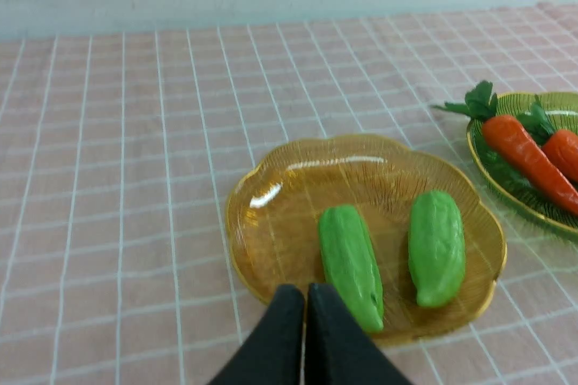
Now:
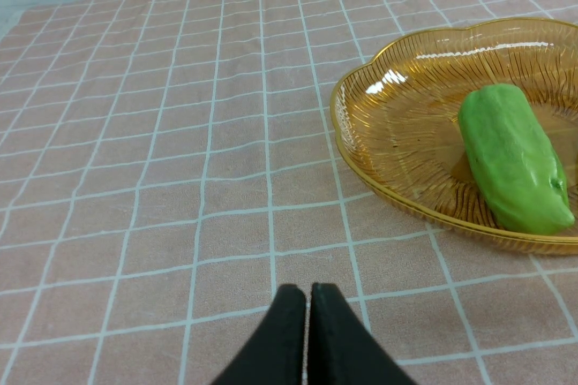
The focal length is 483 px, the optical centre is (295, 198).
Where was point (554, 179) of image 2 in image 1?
[372, 293]
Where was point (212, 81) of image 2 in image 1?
[119, 164]
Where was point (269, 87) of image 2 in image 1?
[172, 173]
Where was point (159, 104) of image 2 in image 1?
[71, 188]
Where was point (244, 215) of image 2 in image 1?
[156, 310]
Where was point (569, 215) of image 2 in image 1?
[380, 323]
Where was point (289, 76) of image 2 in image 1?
[188, 162]
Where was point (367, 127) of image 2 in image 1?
[253, 227]
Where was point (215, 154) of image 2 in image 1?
[127, 247]
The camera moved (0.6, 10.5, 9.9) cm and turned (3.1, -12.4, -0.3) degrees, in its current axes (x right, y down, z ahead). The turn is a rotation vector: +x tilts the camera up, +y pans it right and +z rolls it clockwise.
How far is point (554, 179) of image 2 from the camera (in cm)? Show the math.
Match in image 1: (372, 293)
Lens distortion: small
Corrected for the turn = (372, 293) rotated by (-3.1, 12.4, 0.3) degrees = (486, 328)
Shift in y = 328 − 179 = 149 px
Pixels from centre = 328 − 198 = 130 px
Depth = (focal length × move down − pixels from centre × move ahead) / shift = (483 × 10.5 − 130 × 9.9) / 149 = (5071.5 − 1287) / 149 = 3784.5 / 149 = 25.4 cm
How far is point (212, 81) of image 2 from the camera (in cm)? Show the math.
Match in image 1: (119, 164)
Lens distortion: small
Corrected for the turn = (119, 164) rotated by (-3.1, 12.4, 0.3) degrees = (231, 191)
Shift in y = 191 − 81 = 110 px
Pixels from centre = 191 − 198 = -7 px
Depth = (focal length × move down − pixels from centre × move ahead) / shift = (483 × 10.5 − (-7) × 9.9) / 110 = (5071.5 − (-69.3)) / 110 = 5140.8 / 110 = 46.7 cm
